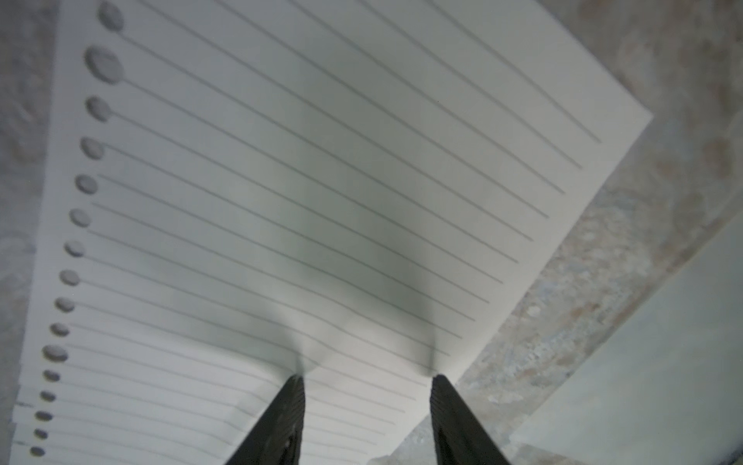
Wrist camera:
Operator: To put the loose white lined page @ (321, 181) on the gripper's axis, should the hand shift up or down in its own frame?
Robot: Up.
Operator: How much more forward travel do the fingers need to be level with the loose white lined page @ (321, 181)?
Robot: 0.5in.
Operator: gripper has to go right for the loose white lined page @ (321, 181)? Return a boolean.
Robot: False
